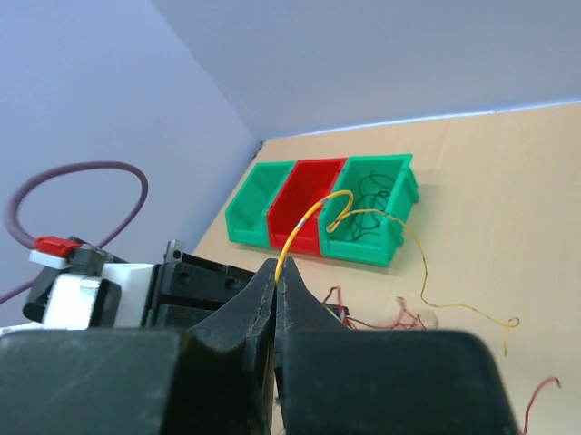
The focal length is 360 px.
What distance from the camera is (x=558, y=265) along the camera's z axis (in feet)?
1.430

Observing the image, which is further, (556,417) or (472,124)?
(472,124)

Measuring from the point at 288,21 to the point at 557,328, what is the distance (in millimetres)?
659

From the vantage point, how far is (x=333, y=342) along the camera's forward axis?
3.3cm

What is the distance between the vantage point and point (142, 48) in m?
0.782

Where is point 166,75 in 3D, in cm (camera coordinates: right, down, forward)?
(-29.2, -33.7, 83.0)

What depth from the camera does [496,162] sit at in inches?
22.63

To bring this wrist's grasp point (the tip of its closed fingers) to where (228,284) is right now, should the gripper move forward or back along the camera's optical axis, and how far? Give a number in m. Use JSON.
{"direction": "forward", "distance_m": 0.098}

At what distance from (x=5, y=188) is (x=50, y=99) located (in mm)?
181

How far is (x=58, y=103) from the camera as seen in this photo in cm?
66.8

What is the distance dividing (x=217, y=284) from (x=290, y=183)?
1.540ft

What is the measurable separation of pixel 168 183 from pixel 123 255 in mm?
194

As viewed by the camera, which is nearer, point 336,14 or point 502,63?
point 502,63

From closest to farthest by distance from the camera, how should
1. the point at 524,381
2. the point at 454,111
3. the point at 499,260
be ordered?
1. the point at 524,381
2. the point at 499,260
3. the point at 454,111

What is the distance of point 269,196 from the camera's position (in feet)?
2.654

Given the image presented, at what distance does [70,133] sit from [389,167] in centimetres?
60.4

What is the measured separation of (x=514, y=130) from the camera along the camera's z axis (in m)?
0.597

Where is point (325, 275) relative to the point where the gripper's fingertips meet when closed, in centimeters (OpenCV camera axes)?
(6.2, 7.4, 45.9)

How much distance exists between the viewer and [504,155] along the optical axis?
1.888 ft

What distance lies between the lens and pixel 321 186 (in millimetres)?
734

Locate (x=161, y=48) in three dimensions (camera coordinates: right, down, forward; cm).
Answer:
(-30.0, -39.4, 81.5)

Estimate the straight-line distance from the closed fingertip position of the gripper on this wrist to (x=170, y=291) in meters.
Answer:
0.104

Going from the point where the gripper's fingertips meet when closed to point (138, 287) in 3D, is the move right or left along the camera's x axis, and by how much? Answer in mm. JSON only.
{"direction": "left", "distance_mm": 89}

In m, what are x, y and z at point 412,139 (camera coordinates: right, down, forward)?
(0.240, -0.161, 0.711)

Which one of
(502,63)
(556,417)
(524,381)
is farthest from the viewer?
(502,63)

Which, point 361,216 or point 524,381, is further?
point 361,216

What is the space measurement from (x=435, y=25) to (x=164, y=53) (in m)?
0.586
